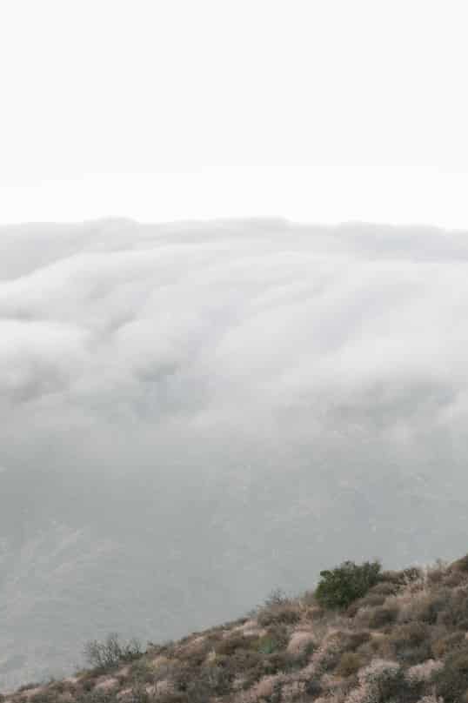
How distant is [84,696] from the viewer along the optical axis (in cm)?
2173

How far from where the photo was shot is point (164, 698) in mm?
19548

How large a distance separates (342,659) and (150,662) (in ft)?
22.4

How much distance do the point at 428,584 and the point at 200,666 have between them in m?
5.97

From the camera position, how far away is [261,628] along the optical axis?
75.0 feet

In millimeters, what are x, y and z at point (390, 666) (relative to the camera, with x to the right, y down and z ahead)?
(3035, 6155, 16680)

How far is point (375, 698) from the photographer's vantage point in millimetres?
16009

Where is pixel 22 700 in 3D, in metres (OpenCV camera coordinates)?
(-5.58, 9.42, 23.88)

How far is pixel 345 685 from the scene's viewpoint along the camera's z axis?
17111mm

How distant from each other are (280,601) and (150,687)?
641 cm

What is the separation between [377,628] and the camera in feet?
65.6

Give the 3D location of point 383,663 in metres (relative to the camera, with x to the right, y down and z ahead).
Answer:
(2.94, 6.18, 16.89)

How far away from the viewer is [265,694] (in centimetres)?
1824

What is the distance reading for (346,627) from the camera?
67.4ft

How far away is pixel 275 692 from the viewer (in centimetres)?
1816
